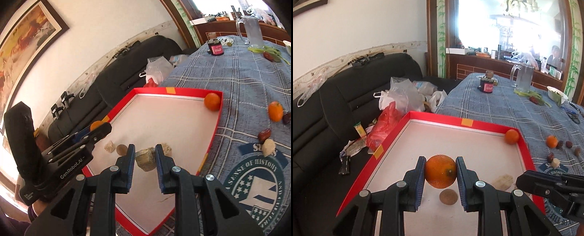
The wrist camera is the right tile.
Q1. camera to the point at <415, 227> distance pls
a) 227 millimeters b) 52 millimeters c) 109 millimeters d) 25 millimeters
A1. c

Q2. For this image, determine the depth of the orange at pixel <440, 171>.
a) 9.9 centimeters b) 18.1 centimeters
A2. a

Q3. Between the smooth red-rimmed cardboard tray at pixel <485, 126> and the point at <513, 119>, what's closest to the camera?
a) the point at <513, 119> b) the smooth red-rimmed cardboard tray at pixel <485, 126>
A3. b

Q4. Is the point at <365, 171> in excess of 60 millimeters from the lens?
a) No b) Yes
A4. b

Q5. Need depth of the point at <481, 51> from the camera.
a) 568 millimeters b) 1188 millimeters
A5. b

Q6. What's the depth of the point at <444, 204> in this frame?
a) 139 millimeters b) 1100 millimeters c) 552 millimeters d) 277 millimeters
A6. a

